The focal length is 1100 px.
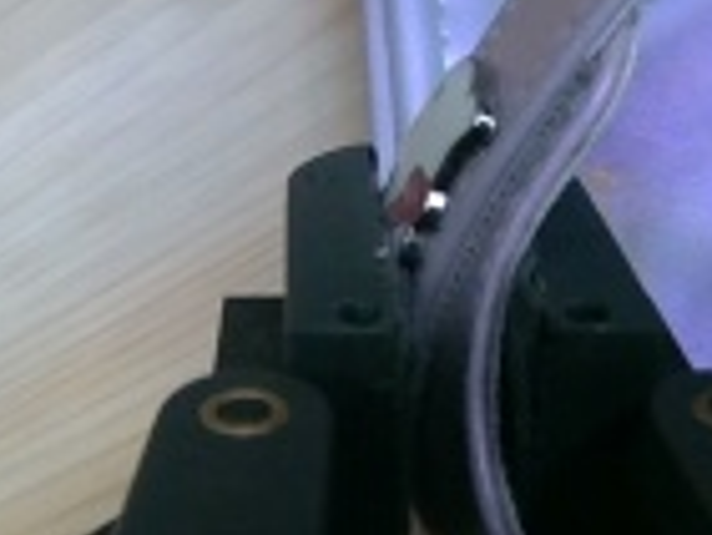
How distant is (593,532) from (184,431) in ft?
0.109

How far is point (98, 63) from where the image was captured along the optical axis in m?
0.180

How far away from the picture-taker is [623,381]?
0.081 m

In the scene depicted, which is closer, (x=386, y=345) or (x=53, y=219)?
(x=386, y=345)

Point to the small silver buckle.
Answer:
(446,118)

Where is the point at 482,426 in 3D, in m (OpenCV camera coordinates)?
(0.009, 0.012, 0.084)

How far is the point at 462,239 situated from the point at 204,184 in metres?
0.102

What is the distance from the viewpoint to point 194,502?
0.066 m

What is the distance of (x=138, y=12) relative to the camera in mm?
181

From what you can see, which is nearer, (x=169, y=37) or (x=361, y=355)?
(x=361, y=355)

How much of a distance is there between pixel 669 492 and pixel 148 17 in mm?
135

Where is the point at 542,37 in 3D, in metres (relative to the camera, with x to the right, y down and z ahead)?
(0.014, -0.017, 0.080)

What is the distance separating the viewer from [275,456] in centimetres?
7.0

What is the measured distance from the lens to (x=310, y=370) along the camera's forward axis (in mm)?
80

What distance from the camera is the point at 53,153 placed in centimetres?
17.9

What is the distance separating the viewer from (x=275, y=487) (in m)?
0.067

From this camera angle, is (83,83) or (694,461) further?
(83,83)
